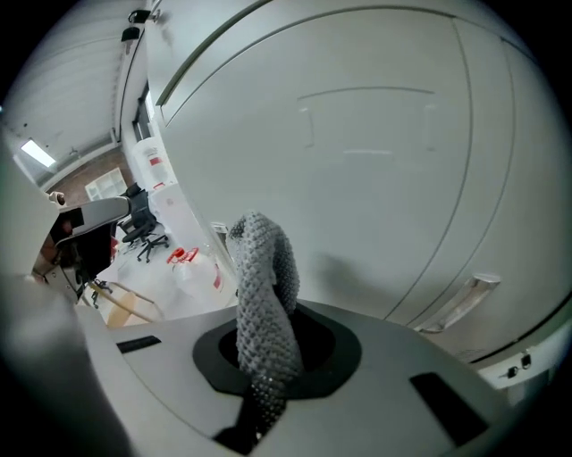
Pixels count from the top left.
Q1. Which is closer to where the photo was taken from, the pale locker door at [384, 170] or the point at [168, 157]?
A. the point at [168, 157]
B. the pale locker door at [384, 170]
A1. B

Q2. depth of the point at [281, 267]
A. 11.1 inches
B. 3.3 inches
C. 6.0 inches
D. 20.3 inches
A2. B

Q3. Does the point at [188, 176] appear deeper in the image than the point at [399, 316]?
A. Yes
B. No
A3. A

Q4. What's the distance between the point at [281, 267] and the pale locker door at [384, 170]?
A. 2.2 inches
B. 3.2 inches
A4. B

Q5. What is the true 3D distance from the point at [284, 128] to the point at [380, 232]?
A. 1.2 inches
B. 1.7 inches
C. 3.4 inches
D. 2.4 inches
A5. C

Q6. Find the real distance, not the image one, between the point at [213, 134] and the point at [399, 316].
A. 4.9 inches
B. 20.5 inches
C. 10.1 inches
D. 2.4 inches
A6. C

Q7. How far does the point at [213, 134] lie from the point of view of this shot?
A. 1.8 inches
B. 3.6 inches
C. 6.9 inches
A7. B

